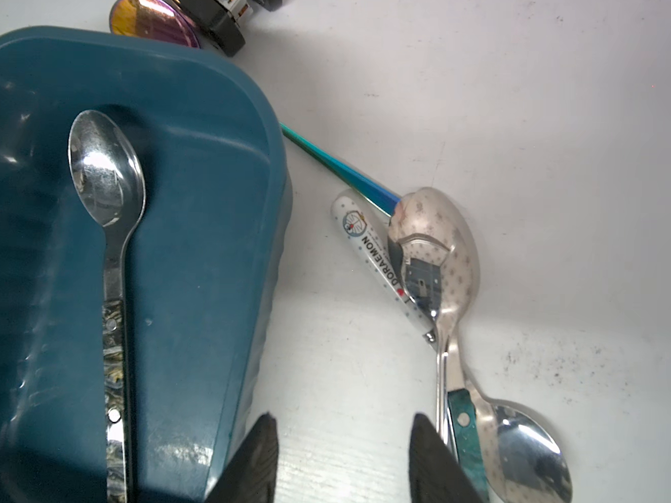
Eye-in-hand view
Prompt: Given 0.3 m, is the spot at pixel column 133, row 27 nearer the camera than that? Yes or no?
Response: yes

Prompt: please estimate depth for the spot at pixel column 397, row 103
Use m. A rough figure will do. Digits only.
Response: 0.20

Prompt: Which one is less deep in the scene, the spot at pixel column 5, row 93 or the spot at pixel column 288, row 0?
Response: spot at pixel column 5, row 93

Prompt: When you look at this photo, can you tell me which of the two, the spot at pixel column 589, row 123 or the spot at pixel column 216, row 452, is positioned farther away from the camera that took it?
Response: spot at pixel column 589, row 123

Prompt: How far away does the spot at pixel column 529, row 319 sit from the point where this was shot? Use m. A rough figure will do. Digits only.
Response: 0.18

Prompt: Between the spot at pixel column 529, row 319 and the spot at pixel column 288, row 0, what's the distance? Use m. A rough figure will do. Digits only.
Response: 0.22

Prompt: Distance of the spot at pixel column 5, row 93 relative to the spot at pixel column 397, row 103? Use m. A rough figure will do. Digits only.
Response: 0.20

